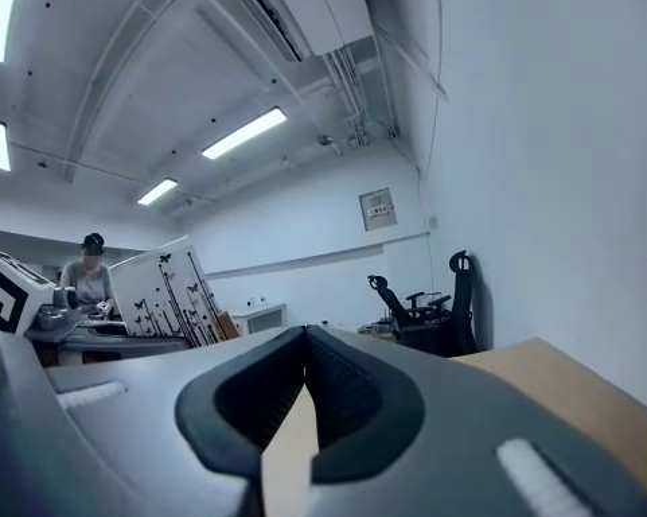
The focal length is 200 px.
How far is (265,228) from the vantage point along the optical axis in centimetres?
336.5

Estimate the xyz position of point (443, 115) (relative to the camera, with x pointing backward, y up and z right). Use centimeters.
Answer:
(-101.7, 89.3, 79.9)

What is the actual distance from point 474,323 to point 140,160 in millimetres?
4882

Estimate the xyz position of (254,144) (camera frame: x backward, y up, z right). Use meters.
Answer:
(-2.642, 1.694, -1.030)

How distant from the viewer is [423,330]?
1217 mm

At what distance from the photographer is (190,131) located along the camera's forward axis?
213.8 centimetres

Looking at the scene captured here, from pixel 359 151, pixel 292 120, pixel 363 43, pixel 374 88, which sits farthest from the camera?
pixel 359 151

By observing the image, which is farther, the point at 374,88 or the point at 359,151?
the point at 359,151

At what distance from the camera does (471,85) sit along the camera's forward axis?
57.7 centimetres

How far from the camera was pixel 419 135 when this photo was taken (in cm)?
177.0

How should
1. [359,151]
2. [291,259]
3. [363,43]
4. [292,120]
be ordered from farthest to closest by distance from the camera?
[291,259] → [359,151] → [292,120] → [363,43]

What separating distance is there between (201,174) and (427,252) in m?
3.856

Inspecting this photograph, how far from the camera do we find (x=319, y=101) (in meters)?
2.060

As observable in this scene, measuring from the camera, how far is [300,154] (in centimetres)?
272.7

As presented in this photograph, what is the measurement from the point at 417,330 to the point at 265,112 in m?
2.239

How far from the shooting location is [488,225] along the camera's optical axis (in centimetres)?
93.8

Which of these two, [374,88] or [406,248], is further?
[406,248]

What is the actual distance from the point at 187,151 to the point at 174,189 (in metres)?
1.293

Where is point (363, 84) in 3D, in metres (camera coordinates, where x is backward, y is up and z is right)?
(-1.786, 1.950, 0.497)

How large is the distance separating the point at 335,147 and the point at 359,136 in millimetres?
378

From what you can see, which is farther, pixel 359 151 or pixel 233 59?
pixel 359 151

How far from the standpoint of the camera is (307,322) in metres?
3.185

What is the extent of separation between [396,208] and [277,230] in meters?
1.883
